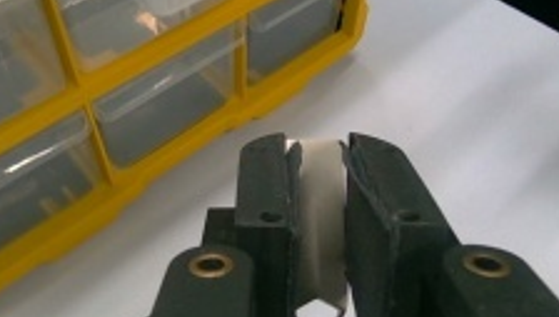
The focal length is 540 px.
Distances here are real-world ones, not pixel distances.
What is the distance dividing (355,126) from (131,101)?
19.8 centimetres

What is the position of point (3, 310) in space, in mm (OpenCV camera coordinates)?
(-173, 96, 335)

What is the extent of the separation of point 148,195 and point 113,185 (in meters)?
0.033

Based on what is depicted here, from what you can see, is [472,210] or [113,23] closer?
[113,23]

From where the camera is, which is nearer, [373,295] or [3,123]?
[373,295]

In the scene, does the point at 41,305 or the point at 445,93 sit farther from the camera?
the point at 445,93

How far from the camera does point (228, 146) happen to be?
424 millimetres

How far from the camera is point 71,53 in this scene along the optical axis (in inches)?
10.75

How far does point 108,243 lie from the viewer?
0.367 m

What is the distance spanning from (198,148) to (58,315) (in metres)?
0.155

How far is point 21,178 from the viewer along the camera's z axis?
1.010ft

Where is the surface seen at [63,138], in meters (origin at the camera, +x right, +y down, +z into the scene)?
(-0.120, -0.011, 0.297)

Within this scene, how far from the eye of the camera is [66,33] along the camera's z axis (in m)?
0.264

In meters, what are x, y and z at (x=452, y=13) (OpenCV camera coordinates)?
(0.172, -0.145, 0.542)

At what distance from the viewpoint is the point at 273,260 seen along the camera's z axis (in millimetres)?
76

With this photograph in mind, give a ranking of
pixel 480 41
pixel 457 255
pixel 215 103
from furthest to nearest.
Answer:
pixel 480 41 > pixel 215 103 > pixel 457 255

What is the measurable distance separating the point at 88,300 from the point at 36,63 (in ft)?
0.520

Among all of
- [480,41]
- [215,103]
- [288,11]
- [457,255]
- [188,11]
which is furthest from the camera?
[480,41]

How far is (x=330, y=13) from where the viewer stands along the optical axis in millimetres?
450

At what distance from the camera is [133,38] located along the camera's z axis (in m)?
0.305

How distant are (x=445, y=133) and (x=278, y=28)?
162mm

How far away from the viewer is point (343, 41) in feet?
1.543

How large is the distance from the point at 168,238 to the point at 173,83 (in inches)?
4.28
